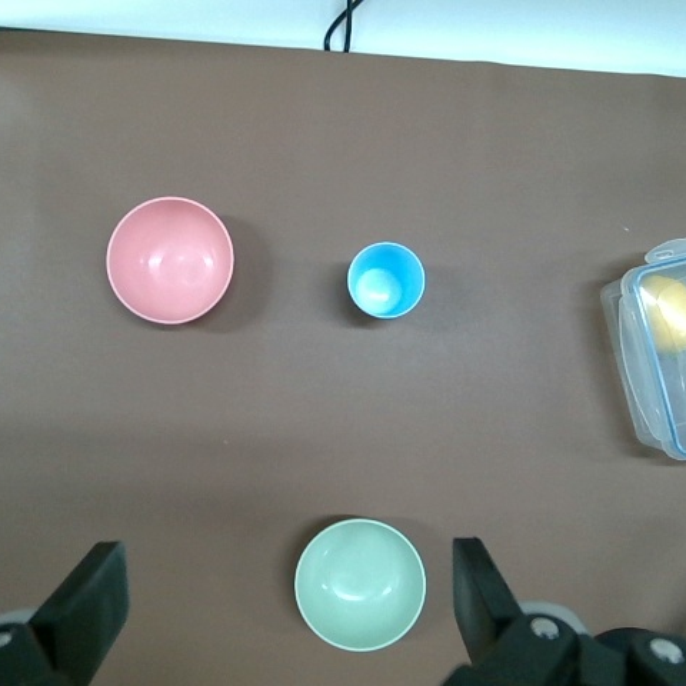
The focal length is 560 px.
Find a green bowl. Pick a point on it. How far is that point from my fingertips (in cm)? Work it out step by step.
Where the fingertips would meet: pixel (291, 546), depth ~ 16.4 cm
Green bowl: pixel (360, 575), depth ~ 61.4 cm
Ahead = object depth - fingertip depth = 61.4 - 16.4 = 45.0 cm
Right of the fingertips ~ 4.7 cm
Down from the fingertips ~ 19.6 cm
Distance = sqrt(ahead**2 + right**2 + down**2) = sqrt(45.0**2 + 4.7**2 + 19.6**2) = 49.3 cm
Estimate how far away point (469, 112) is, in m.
0.635
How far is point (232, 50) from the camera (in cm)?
64.2
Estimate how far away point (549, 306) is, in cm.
62.5
